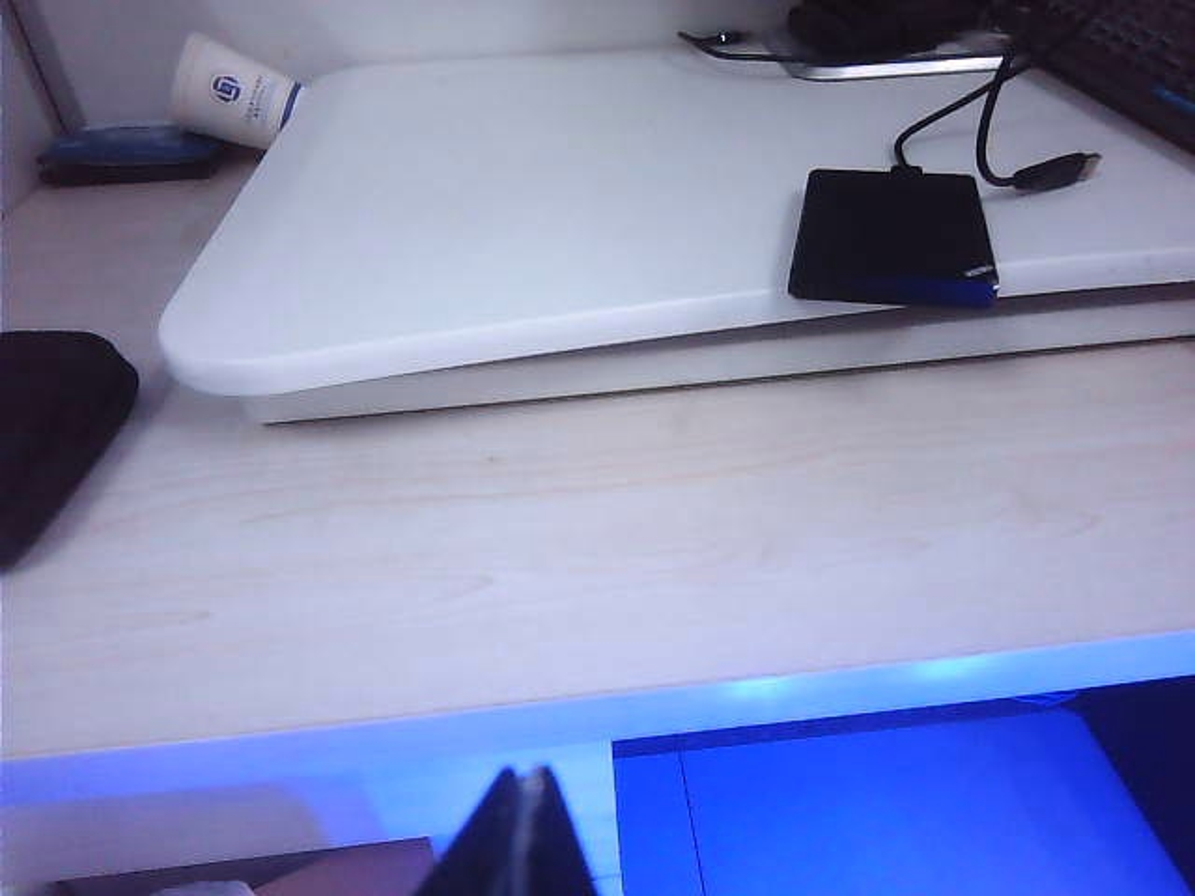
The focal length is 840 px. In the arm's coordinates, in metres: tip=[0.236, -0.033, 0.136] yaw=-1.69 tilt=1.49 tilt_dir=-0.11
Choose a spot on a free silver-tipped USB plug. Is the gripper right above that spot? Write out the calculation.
Free silver-tipped USB plug: pixel (1059, 174)
Going straight down, the gripper lands: below the picture
Gap right in the picture: about 0.222 m
Gap up in the picture: about 0.370 m
Picture right, in the arm's axes = (cos(yaw), sin(yaw)) = (cos(-1.69), sin(-1.69)) = (-0.119, -0.993)
Picture up, in the arm's axes = (-sin(yaw), cos(yaw)) = (0.993, -0.119)
Move = gap right * picture right + gap up * picture up = 0.222 * (-0.119, -0.993) + 0.370 * (0.993, -0.119) = (0.341, -0.264) m
Goal = tip + move = (0.236, -0.033) + (0.341, -0.264) = (0.577, -0.297) m
Length of the move = sqrt(0.341^2 + (-0.264)^2) = 0.431 m
Lined up (within 0.02 m)? 0.431 >= 0.02, so no
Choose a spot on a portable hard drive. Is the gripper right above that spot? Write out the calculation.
Portable hard drive: pixel (891, 236)
Going straight down, the gripper lands: below the picture
Gap right in the picture: about 0.120 m
Gap up in the picture: about 0.291 m
Picture right, in the arm's axes = (cos(yaw), sin(yaw)) = (cos(-1.69), sin(-1.69)) = (-0.119, -0.993)
Picture up, in the arm's axes = (-sin(yaw), cos(yaw)) = (0.993, -0.119)
Move = gap right * picture right + gap up * picture up = 0.120 * (-0.119, -0.993) + 0.291 * (0.993, -0.119) = (0.275, -0.154) m
Goal = tip + move = (0.236, -0.033) + (0.275, -0.154) = (0.511, -0.187) m
Length of the move = sqrt(0.275^2 + (-0.154)^2) = 0.315 m
Lined up (within 0.02 m)? 0.315 >= 0.02, so no
